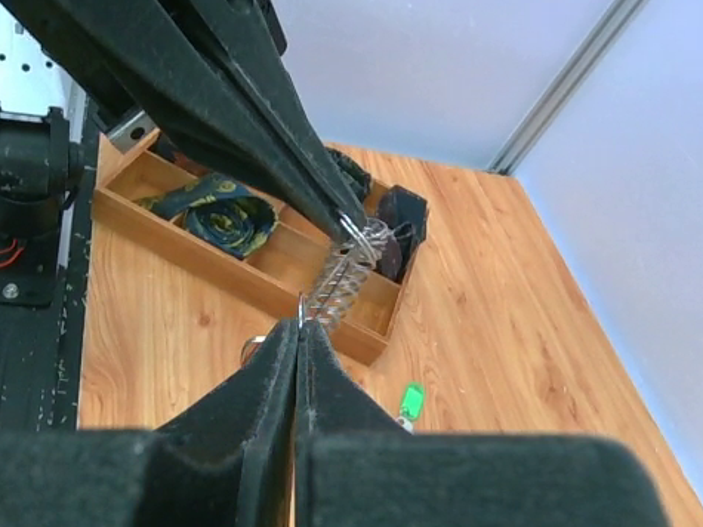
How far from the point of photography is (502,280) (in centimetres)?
84.2

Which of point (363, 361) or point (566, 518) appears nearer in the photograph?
point (566, 518)

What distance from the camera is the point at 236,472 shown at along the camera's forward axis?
0.045m

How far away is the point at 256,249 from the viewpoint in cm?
61.4

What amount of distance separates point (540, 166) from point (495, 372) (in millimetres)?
462

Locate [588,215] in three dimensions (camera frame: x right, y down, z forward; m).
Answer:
(0.373, -0.076, 0.925)

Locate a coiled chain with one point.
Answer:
(342, 280)

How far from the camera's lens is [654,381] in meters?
0.797

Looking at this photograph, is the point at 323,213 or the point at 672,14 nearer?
the point at 323,213

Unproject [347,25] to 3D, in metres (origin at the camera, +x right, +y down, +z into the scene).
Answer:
(-0.007, -0.337, 0.814)

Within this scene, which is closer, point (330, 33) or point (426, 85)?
point (330, 33)

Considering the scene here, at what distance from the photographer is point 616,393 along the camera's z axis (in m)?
0.782

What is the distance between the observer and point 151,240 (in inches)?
23.84

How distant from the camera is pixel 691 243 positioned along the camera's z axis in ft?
2.525

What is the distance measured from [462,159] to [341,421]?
1031 mm

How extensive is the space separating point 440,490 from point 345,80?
35.52 inches

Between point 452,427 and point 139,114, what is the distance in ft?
1.699

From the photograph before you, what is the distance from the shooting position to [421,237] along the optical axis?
718 mm
